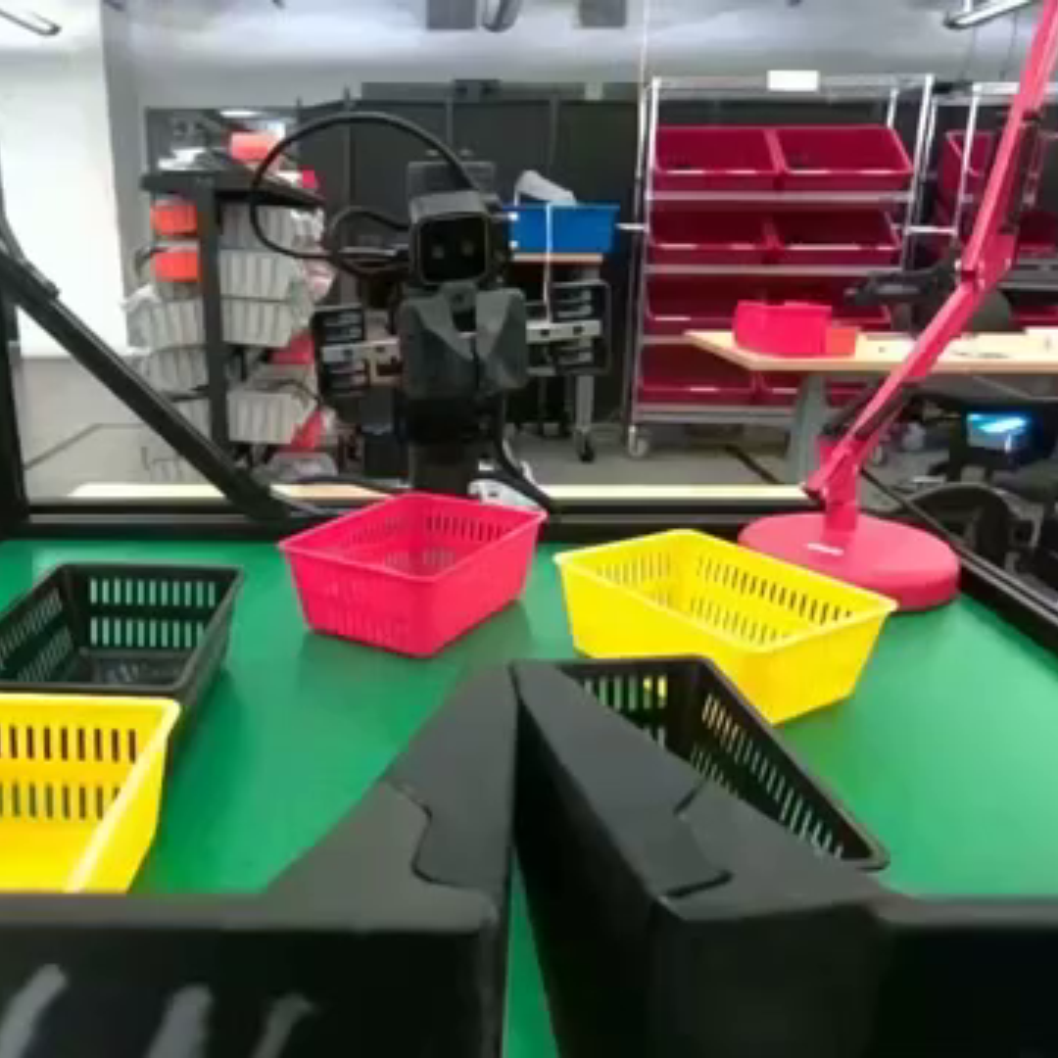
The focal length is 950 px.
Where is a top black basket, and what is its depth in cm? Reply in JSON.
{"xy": [119, 630], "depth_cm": 55.2}
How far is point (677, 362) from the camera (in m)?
4.40
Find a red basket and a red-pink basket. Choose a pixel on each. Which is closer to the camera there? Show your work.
Red basket: at (836, 157), depth ≈ 414.6 cm
Red-pink basket: at (365, 586), depth ≈ 55.4 cm
Comparison: 55.4 < 414.6
Closer to the camera: red-pink basket
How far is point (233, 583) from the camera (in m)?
0.52
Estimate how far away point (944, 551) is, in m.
0.65
